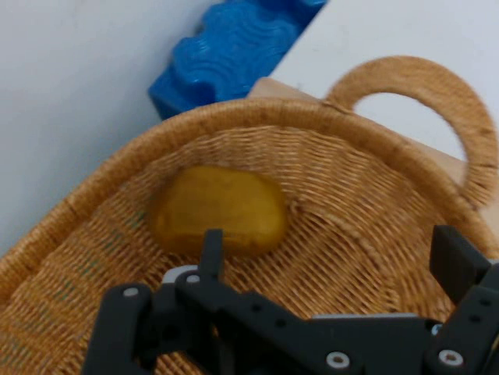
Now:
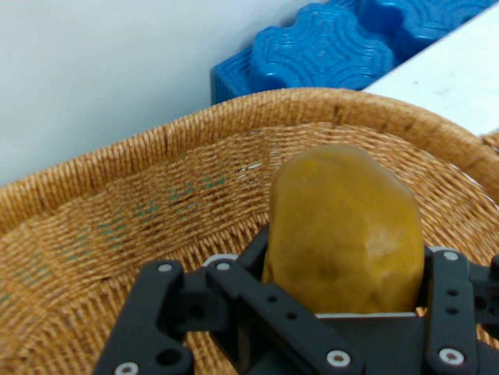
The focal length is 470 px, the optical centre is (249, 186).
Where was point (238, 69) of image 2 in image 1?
[170, 83]
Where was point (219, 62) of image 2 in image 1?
[151, 82]
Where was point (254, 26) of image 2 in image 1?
[170, 43]
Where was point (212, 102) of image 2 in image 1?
[159, 119]
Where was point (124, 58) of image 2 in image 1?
[66, 111]
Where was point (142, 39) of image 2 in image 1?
[75, 89]
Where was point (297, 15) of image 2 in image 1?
[203, 20]
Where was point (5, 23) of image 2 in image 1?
out of view
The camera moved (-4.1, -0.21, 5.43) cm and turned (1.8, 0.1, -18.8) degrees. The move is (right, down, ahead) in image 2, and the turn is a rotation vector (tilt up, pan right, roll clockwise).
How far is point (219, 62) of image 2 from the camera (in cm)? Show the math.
In image 1: (151, 82)
Lens distortion: small
With the camera's turn undone = (151, 82) rotated by (-1.8, -0.1, 18.8) degrees = (187, 71)
Disparity in x = 187 - 219 = -32 px
Pixels from centre = 187 - 249 = -62 px
Depth = (focal length * move right - pixels from centre * move ahead) / disparity = (470 * (-4.1) - (-62) * 5.43) / (-32) = (-1927 - (-336.66)) / (-32) = -1590.34 / (-32) = 49.7 cm
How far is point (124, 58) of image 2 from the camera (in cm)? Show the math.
In image 1: (66, 111)
Lens distortion: small
With the camera's turn undone = (66, 111) rotated by (-1.8, -0.1, 18.8) degrees = (98, 71)
Disparity in x = 98 - 124 = -26 px
Pixels from centre = 98 - 249 = -151 px
Depth = (focal length * move right - pixels from centre * move ahead) / disparity = (470 * (-4.1) - (-151) * 5.43) / (-26) = (-1927 - (-819.93)) / (-26) = -1107.07 / (-26) = 42.6 cm
